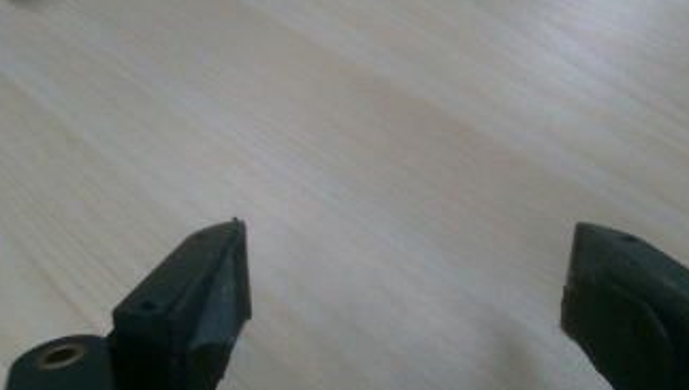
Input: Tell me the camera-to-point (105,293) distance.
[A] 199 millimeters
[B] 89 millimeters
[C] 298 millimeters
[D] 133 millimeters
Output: [D] 133 millimeters
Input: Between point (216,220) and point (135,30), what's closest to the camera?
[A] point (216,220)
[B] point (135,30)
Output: [A] point (216,220)
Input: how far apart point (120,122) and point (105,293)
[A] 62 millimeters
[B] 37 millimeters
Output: [A] 62 millimeters
